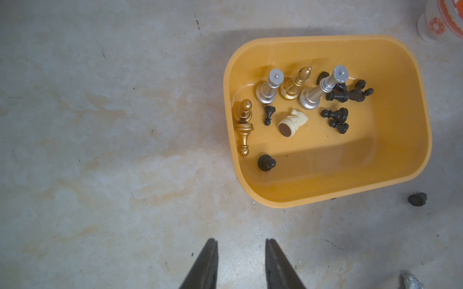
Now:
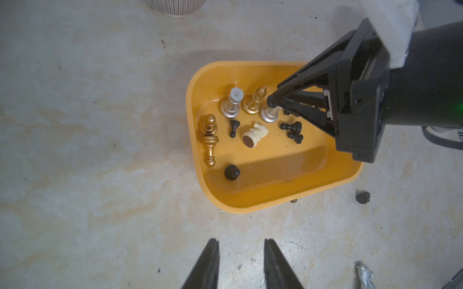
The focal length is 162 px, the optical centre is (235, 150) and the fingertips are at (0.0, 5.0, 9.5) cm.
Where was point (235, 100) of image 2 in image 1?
[274, 84]
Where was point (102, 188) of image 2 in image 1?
[142, 172]
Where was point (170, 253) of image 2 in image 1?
[203, 239]
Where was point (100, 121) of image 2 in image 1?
[139, 107]
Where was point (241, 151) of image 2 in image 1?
[276, 140]
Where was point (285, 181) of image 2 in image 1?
[324, 175]
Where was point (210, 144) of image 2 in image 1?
[245, 132]
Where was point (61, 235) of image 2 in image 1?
[108, 213]
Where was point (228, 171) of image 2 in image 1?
[263, 161]
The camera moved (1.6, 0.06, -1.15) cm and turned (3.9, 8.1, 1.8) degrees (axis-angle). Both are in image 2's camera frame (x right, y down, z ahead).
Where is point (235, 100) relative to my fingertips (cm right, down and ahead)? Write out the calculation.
In image 1: (274, 84)
Lens distortion: small
Without the rotation = (274, 84) rotated by (-3.9, -8.1, -1.8) degrees = (248, 97)
Disparity in x = 248 - 235 = 13 px
Pixels from centre = 248 - 235 = 13 px
Depth = (focal length × move right - pixels from centre × move ahead) / disparity = (162 × 1.6 - 13 × (-1.15)) / 13 = (259.2 - (-14.95)) / 13 = 274.15 / 13 = 21.1 cm
Right of the camera ≈ 0.0 cm
Down from the camera ≈ -6.1 cm
From the fingertips = (right, down, depth) - fingertips = (0.0, -6.1, 21.1) - (0.0, 5.0, 9.5) = (0.0, -11.1, 11.6) cm
Between the fingers? no
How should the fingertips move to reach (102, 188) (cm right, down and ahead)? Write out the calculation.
In image 1: (142, 172)
Lens distortion: small
Without the rotation = (142, 172) rotated by (-3.9, -8.1, -1.8) degrees = (108, 190)
Disparity in x = 108 - 102 = 6 px, too small to triangulate
Depth ≈ 19.1 cm
Right of the camera ≈ -15.8 cm
Down from the camera ≈ 4.1 cm
From the fingertips = (right, down, depth) - fingertips = (-15.8, 4.1, 19.1) - (0.0, 5.0, 9.5) = (-15.8, -0.9, 9.6) cm
Between the fingers? no
